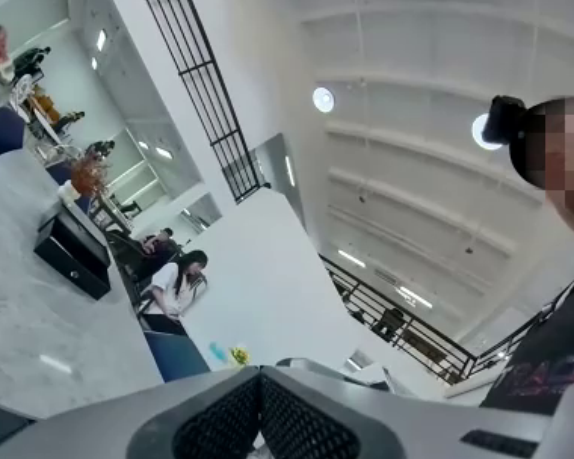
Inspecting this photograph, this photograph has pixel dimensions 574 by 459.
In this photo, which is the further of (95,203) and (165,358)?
(95,203)

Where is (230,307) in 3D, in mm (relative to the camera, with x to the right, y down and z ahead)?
(-816, 1139, 3143)

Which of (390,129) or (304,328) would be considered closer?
(304,328)

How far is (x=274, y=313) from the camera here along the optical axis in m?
3.089

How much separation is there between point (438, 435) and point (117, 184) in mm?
6847

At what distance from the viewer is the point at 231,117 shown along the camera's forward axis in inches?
172.88

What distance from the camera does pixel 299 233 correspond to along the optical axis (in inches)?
165.07

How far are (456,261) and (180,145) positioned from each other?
271.29 inches

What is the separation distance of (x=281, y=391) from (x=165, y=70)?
4639mm

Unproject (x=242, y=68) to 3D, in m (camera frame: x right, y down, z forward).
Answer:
(-0.786, -3.200, 4.030)

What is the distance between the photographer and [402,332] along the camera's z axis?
4.705 metres

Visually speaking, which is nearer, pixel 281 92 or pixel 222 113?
pixel 222 113

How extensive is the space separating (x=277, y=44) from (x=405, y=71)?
2.573 m

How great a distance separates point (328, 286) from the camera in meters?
3.430

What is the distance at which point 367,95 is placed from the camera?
15.056ft

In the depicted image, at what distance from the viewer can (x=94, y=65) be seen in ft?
12.046

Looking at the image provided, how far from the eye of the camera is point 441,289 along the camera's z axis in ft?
19.409

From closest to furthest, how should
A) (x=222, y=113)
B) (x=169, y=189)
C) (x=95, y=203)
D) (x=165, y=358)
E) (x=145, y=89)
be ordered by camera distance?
(x=165, y=358) < (x=95, y=203) < (x=145, y=89) < (x=222, y=113) < (x=169, y=189)

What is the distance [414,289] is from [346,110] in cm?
526.7

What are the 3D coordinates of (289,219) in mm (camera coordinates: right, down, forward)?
(48, -192, 4440)

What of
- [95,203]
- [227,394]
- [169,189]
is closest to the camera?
[227,394]

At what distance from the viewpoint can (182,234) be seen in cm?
528.5

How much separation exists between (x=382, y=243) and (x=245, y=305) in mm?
5011
